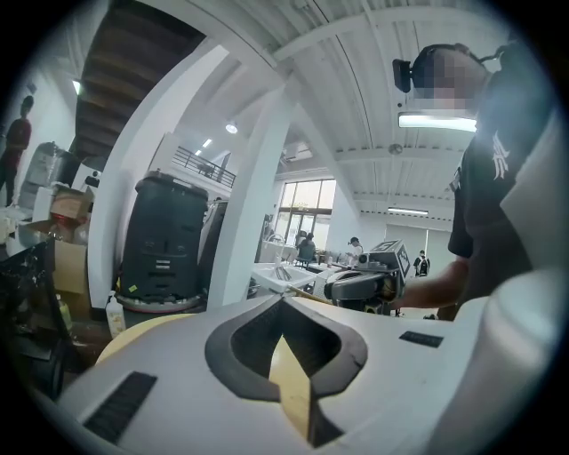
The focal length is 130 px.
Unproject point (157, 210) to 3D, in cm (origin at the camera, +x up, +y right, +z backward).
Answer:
(11.1, -83.6, -70.2)

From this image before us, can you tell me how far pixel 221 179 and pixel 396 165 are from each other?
21.025ft

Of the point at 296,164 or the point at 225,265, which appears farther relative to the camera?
the point at 296,164

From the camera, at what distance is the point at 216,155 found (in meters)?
5.170

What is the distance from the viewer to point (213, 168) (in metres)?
5.475

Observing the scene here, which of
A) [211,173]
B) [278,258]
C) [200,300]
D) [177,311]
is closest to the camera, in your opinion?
[177,311]

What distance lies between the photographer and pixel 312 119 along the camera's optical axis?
4.811 feet

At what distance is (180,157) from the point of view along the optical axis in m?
4.331

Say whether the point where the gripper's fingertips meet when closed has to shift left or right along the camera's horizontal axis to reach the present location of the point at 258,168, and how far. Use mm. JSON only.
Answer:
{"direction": "left", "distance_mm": 182}

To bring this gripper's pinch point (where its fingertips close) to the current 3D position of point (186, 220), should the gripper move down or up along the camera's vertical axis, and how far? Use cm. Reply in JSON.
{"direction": "up", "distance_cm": 9.7}

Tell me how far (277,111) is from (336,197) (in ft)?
15.784

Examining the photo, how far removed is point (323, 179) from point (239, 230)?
5495 mm

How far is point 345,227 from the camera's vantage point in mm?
4822

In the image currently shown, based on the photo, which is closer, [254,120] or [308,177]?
[254,120]

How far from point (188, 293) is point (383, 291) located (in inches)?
50.41

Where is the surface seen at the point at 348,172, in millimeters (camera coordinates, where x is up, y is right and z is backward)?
(1229, 1479, -2758)

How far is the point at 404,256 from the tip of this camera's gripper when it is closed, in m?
0.239

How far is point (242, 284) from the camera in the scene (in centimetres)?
89.8

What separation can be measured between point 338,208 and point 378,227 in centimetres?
169.4

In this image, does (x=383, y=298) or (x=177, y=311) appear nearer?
(x=383, y=298)

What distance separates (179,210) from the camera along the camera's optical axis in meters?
0.814

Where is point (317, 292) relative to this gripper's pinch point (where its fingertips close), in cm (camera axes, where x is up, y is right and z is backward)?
(-45.0, 25.7, -83.2)

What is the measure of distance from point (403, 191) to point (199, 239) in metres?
4.254

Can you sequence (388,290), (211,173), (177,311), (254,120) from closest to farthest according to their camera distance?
(388,290)
(177,311)
(254,120)
(211,173)

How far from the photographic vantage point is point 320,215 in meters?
5.263

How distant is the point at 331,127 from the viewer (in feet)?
5.640

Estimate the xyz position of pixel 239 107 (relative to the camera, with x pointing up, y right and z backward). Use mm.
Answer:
(3557, -1284, -3090)
